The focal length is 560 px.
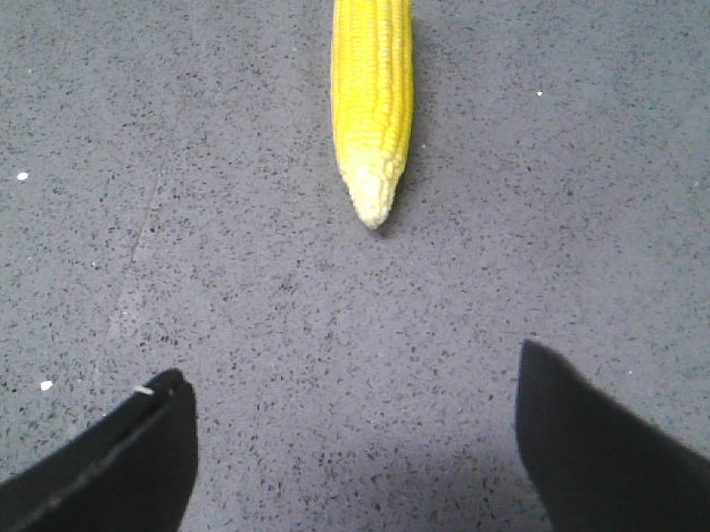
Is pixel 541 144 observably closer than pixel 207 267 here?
No

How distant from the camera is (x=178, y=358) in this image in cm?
27.1

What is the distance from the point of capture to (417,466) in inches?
9.75

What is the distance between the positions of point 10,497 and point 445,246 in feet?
0.83

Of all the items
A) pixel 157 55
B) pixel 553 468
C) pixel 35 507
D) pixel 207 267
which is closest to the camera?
pixel 35 507

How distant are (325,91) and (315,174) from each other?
0.07m

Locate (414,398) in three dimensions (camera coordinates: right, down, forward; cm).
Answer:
(2.8, 6.1, 26.2)

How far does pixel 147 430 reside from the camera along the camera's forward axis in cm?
9.2

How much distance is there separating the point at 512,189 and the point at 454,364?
0.372 feet

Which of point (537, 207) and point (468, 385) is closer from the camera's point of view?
point (468, 385)

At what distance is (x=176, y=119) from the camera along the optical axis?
1.145 ft

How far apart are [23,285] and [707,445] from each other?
33.5 cm

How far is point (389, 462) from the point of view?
24.8 centimetres

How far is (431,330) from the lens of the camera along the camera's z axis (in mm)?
279

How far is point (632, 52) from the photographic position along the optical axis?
0.38m

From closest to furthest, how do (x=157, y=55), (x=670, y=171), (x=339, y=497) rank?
1. (x=339, y=497)
2. (x=670, y=171)
3. (x=157, y=55)

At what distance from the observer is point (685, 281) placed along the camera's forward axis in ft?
0.96

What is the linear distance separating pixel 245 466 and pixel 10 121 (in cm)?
26.2

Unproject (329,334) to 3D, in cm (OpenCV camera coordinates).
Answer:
(-1.3, 3.4, 27.8)

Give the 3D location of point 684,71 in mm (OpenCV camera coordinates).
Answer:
(217, -129, 372)

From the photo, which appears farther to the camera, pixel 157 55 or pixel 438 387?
pixel 157 55

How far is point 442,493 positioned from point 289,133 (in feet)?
0.72

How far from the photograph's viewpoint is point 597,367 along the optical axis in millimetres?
270
